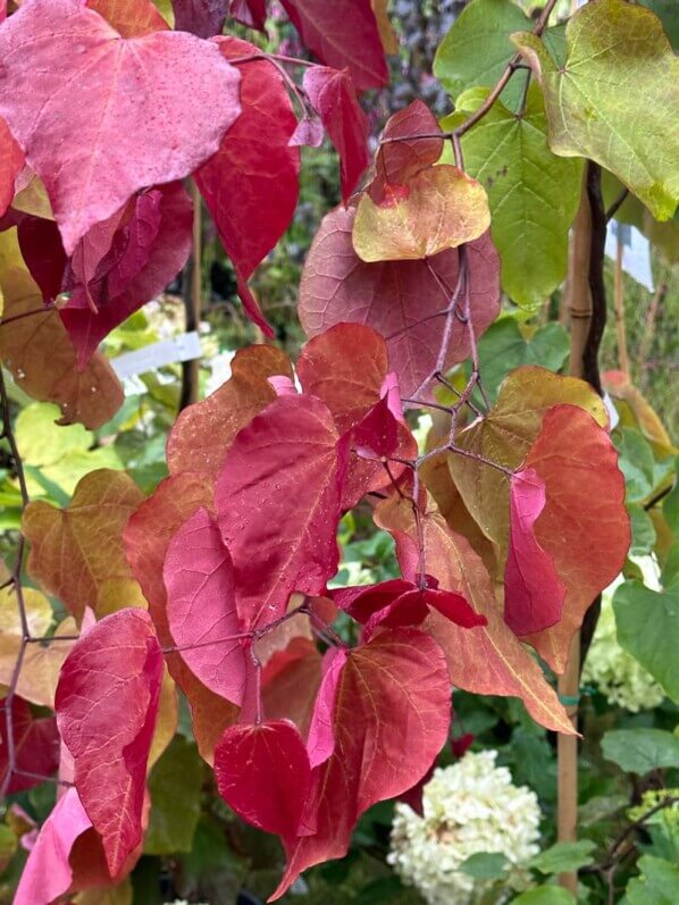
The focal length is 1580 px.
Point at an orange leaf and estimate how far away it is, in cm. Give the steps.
Location: (481, 643)
Edge pixels: (393, 497), (568, 734)
Apparent size = sqrt((568 - 393)^2 + (734 - 497)^2) = 295 px
Physical size ≈ 10.2 cm
Distance = focal length * physical size / apparent size = 1580 * 10.2 / 295 = 54.6 cm
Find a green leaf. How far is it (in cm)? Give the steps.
Location: (522, 193)
Edge pixels: (486, 93), (547, 295)
Apparent size = sqrt((547 - 486)^2 + (295 - 93)^2) = 211 px
Physical size ≈ 9.2 cm
Distance = focal length * physical size / apparent size = 1580 * 9.2 / 211 = 68.9 cm
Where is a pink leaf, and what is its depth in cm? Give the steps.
Location: (252, 172)
Edge pixels: (248, 315), (257, 49)
Apparent size = sqrt((257 - 248)^2 + (315 - 49)^2) = 266 px
Physical size ≈ 9.9 cm
Distance = focal length * physical size / apparent size = 1580 * 9.9 / 266 = 58.8 cm
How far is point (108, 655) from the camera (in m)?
0.533
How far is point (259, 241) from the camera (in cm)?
59.3
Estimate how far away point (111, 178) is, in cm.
49.4
